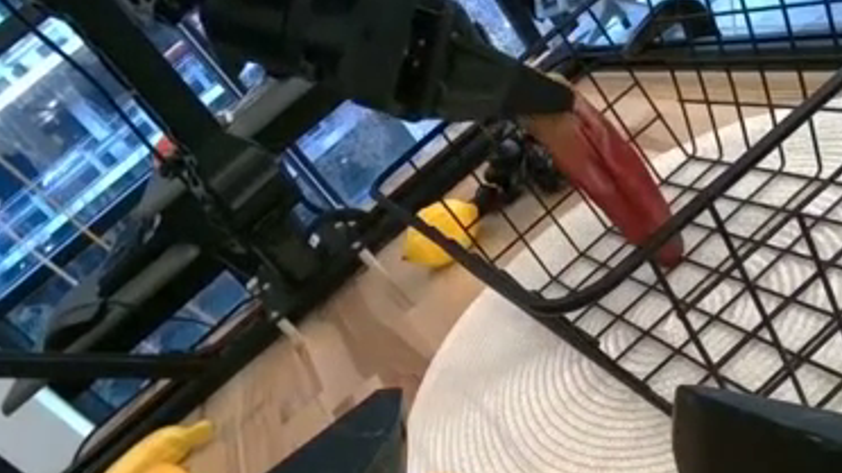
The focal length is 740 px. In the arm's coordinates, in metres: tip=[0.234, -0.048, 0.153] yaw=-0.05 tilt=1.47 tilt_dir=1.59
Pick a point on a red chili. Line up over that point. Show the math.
Red chili: at (619, 177)
Spot straight below the gripper: below the image
Offset right in the image: about 0.015 m
Offset up in the image: about 0.293 m
Image right, in the arm's axes = (cos(yaw), sin(yaw)) = (cos(-0.05), sin(-0.05)) = (0.999, -0.050)
Image up, in the arm's axes = (-sin(yaw), cos(yaw)) = (0.050, 0.999)
Move = offset right * image right + offset up * image up = 0.015 * (0.999, -0.050) + 0.293 * (0.050, 0.999) = (0.030, 0.292) m
Target = tip + move = (0.234, -0.048) + (0.030, 0.292) = (0.264, 0.244) m
Length of the move = sqrt(0.030^2 + 0.292^2) = 0.294 m
Lined up already (within 0.02 m)? 0.294 >= 0.02, so no
